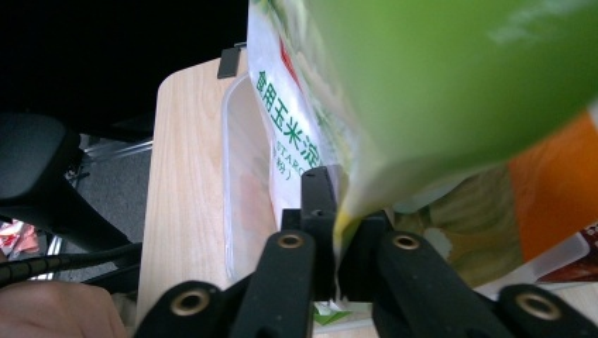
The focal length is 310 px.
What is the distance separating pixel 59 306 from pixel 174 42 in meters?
0.803

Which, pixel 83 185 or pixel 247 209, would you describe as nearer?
pixel 247 209

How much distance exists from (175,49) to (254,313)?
0.911 m

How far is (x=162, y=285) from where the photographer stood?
23.0 centimetres

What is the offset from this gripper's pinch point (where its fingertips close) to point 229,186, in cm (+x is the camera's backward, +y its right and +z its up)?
(-3.7, -4.3, -0.2)

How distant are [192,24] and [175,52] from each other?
106 millimetres

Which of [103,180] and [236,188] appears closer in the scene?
[236,188]

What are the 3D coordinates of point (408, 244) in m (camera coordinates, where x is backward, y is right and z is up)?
(-0.071, 0.026, -0.018)

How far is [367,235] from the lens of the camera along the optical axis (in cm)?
7.6

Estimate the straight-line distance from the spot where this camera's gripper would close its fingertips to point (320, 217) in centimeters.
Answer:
3.5

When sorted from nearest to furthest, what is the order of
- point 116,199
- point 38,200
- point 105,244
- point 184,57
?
point 38,200, point 105,244, point 184,57, point 116,199

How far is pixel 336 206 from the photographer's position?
84 mm

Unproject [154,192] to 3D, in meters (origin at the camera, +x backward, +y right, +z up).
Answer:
(-0.274, -0.129, -0.021)

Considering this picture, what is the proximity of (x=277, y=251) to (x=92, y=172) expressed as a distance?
139.0 cm

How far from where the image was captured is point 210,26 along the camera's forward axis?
77.8 cm

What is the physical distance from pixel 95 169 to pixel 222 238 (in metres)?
1.219

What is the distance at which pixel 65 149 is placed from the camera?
267 millimetres

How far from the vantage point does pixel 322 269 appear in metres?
0.080

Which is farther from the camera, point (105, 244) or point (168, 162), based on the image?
point (105, 244)

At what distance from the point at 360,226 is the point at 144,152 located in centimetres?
126.6

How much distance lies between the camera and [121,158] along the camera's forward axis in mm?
1195

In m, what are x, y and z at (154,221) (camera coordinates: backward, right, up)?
(-0.259, -0.122, -0.045)

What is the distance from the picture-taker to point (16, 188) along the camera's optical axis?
245 millimetres

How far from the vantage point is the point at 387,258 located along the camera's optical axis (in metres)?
0.066

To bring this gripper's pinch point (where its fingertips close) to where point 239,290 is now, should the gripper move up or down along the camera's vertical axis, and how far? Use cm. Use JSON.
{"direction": "down", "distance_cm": 1.8}

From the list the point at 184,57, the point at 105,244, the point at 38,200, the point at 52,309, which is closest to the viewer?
the point at 52,309

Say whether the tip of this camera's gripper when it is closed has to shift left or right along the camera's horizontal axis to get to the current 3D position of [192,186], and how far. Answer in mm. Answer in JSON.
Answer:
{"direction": "left", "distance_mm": 102}
